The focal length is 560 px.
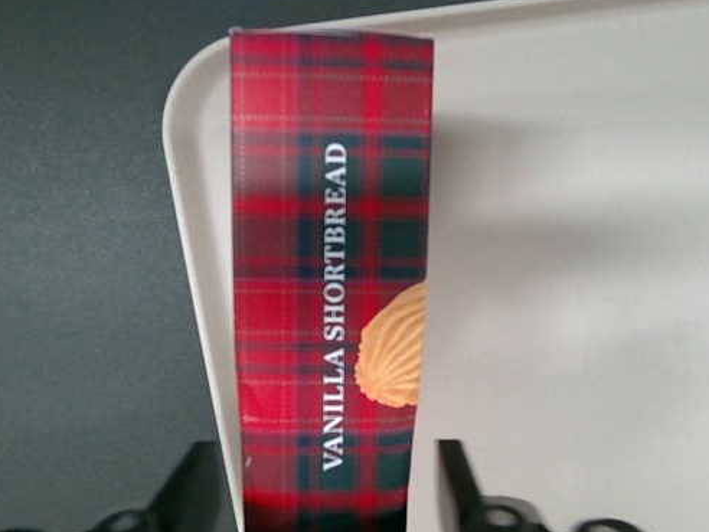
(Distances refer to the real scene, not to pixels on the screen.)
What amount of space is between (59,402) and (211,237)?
90 mm

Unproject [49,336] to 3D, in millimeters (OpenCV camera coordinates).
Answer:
(-118, 27, 217)

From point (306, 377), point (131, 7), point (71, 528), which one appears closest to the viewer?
point (306, 377)

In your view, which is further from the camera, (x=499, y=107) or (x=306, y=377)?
(x=499, y=107)

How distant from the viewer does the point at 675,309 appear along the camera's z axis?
22.8 cm

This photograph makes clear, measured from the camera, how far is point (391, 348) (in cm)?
11.9

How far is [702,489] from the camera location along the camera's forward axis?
0.780 ft

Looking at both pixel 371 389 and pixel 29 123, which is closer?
pixel 371 389

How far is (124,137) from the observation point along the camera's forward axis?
0.691 feet

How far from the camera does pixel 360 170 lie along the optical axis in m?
0.11

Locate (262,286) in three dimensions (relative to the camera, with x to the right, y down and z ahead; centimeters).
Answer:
(-1.9, 0.4, 11.6)

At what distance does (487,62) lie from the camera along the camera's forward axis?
21.3 cm

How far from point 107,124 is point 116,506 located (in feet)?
0.50

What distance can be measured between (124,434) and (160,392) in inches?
0.90

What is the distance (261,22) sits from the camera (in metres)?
0.21

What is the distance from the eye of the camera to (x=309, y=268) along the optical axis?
11.6cm

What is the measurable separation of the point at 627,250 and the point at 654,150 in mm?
40

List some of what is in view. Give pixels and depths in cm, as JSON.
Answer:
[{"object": "tray", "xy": [620, 287], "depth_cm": 22.5}, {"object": "red cookie box", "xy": [329, 330], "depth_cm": 11.8}]
